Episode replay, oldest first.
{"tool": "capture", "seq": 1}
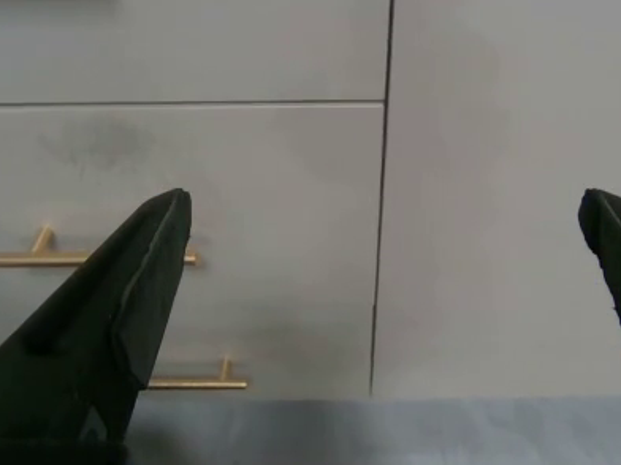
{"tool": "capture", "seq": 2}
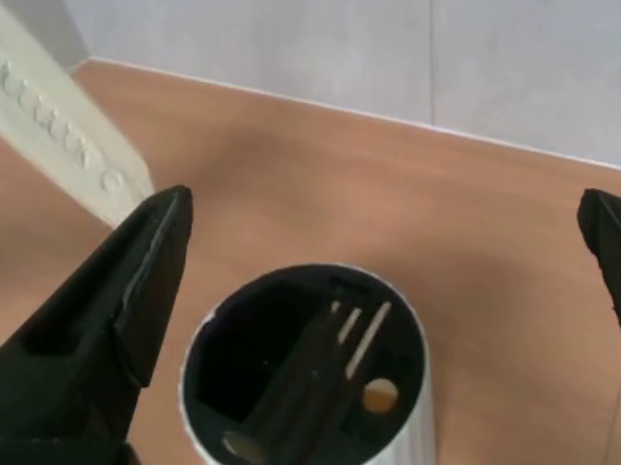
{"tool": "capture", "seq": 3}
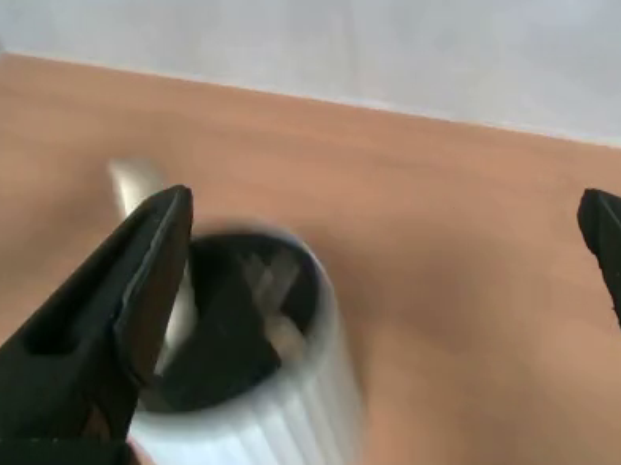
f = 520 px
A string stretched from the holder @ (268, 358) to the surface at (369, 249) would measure 29.6 centimeters.
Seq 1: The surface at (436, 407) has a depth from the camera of 68.3 centimeters.
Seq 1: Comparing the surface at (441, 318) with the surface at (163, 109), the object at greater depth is the surface at (441, 318).
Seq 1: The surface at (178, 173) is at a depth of 35.7 centimeters.
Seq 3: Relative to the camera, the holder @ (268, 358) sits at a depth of 29.0 centimeters.
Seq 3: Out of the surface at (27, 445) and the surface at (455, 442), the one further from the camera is the surface at (455, 442).
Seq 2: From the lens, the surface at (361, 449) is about 25.8 centimeters away.
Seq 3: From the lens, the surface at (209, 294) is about 32.6 centimeters away.
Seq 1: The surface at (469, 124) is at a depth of 31.5 centimeters.
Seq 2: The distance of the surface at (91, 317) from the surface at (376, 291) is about 25.1 centimeters.
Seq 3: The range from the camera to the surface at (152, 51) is 86.6 centimeters.
